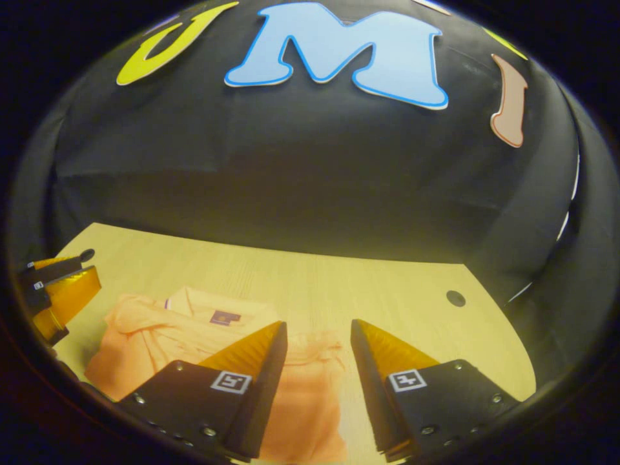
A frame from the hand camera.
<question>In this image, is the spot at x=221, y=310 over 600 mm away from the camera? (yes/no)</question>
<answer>No.</answer>
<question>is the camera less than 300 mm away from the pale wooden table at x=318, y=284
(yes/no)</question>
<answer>No.</answer>
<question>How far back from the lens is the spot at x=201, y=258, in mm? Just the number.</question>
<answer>366</answer>
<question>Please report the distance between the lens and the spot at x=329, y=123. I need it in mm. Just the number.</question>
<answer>271</answer>
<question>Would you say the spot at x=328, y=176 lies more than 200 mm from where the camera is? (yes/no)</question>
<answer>Yes.</answer>
